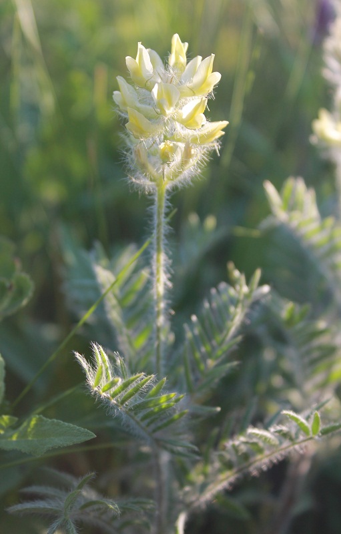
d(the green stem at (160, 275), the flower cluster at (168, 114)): 0.045 meters
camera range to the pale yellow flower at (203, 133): 0.219 meters
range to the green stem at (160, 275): 0.232 meters
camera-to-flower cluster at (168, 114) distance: 0.217 meters
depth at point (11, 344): 0.324 meters
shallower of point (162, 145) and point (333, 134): Point (162, 145)
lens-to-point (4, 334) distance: 0.328 meters
